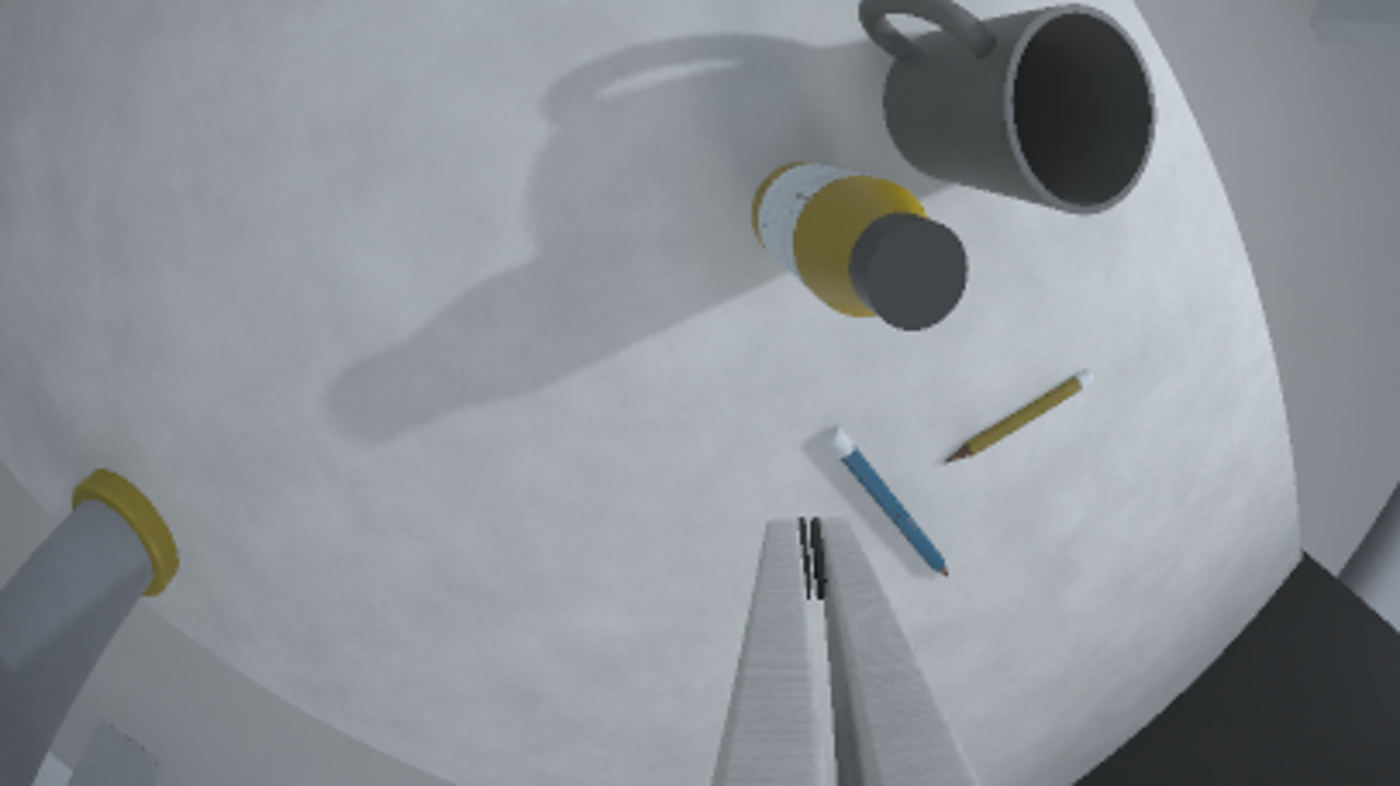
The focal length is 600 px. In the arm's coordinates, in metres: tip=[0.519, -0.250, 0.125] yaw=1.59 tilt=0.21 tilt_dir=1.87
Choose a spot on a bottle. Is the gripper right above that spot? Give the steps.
Bottle: pixel (856, 246)
Going straight down, the gripper lands at: (697, 286)
Error right in the picture ≈ 0.032 m
Error up in the picture ≈ 0.035 m
Picture right, in the arm's axes = (cos(yaw), sin(yaw)) = (cos(1.59), sin(1.59)) = (-0.019, 1.000)
Picture up, in the arm's axes = (-sin(yaw), cos(yaw)) = (-1.000, -0.019)
Move = error right · picture right + error up · picture up = 0.032 · (-0.019, 1.000) + 0.035 · (-1.000, -0.019) = (-0.036, 0.031) m
Target = tip + move = (0.519, -0.250) + (-0.036, 0.031) = (0.483, -0.219) m
Length of the move = √((-0.036)² + 0.031²) = 0.048 m
Lined up (within 0.02 m)? 0.048 ≥ 0.02, so no
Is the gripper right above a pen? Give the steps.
Pen: pixel (1022, 415)
Going straight down, the gripper lands at: (697, 286)
Error right in the picture ≈ 0.176 m
Error up in the picture ≈ -0.079 m
Picture right, in the arm's axes = (cos(yaw), sin(yaw)) = (cos(1.59), sin(1.59)) = (-0.019, 1.000)
Picture up, in the arm's axes = (-sin(yaw), cos(yaw)) = (-1.000, -0.019)
Move = error right · picture right + error up · picture up = 0.176 · (-0.019, 1.000) + (-0.079) · (-1.000, -0.019) = (0.076, 0.178) m
Target = tip + move = (0.519, -0.250) + (0.076, 0.178) = (0.595, -0.072) m
Length of the move = √(0.076² + 0.178²) = 0.194 m
Lined up (within 0.02 m)? 0.194 ≥ 0.02, so no
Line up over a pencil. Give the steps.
Pencil: pixel (884, 498)
Going straight down, the gripper lands at: (697, 286)
Error right in the picture ≈ 0.094 m
Error up in the picture ≈ -0.117 m
Picture right, in the arm's axes = (cos(yaw), sin(yaw)) = (cos(1.59), sin(1.59)) = (-0.019, 1.000)
Picture up, in the arm's axes = (-sin(yaw), cos(yaw)) = (-1.000, -0.019)
Move = error right · picture right + error up · picture up = 0.094 · (-0.019, 1.000) + (-0.117) · (-1.000, -0.019) = (0.115, 0.096) m
Target = tip + move = (0.519, -0.250) + (0.115, 0.096) = (0.634, -0.154) m
Length of the move = √(0.115² + 0.096²) = 0.150 m
Lined up before moving (within 0.02 m)? 0.150 ≥ 0.02, so no
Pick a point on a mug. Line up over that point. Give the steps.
Mug: pixel (1060, 98)
Going straight down, the gripper lands at: (697, 286)
Error right in the picture ≈ 0.149 m
Error up in the picture ≈ 0.087 m
Picture right, in the arm's axes = (cos(yaw), sin(yaw)) = (cos(1.59), sin(1.59)) = (-0.019, 1.000)
Picture up, in the arm's axes = (-sin(yaw), cos(yaw)) = (-1.000, -0.019)
Move = error right · picture right + error up · picture up = 0.149 · (-0.019, 1.000) + 0.087 · (-1.000, -0.019) = (-0.090, 0.147) m
Target = tip + move = (0.519, -0.250) + (-0.090, 0.147) = (0.429, -0.103) m
Length of the move = √((-0.090)² + 0.147²) = 0.172 m
Lined up before moving (within 0.02 m)? 0.172 ≥ 0.02, so no
